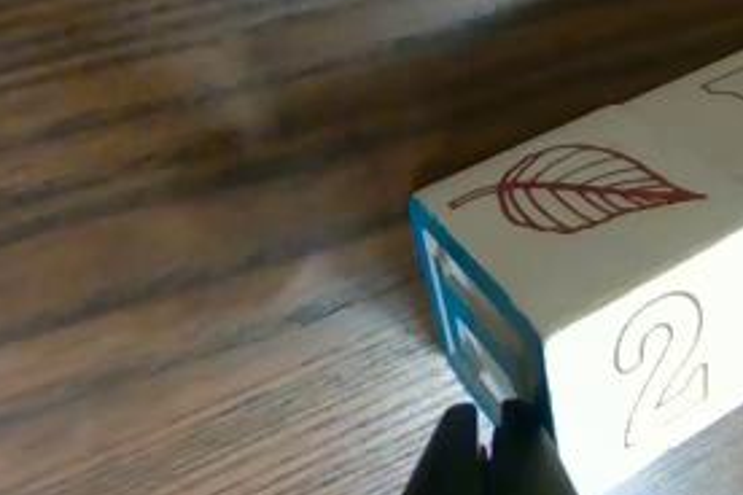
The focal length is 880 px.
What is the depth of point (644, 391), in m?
0.095
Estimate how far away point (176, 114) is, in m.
0.087
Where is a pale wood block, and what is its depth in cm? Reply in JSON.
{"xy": [593, 240], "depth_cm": 9.3}
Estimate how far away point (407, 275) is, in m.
0.112
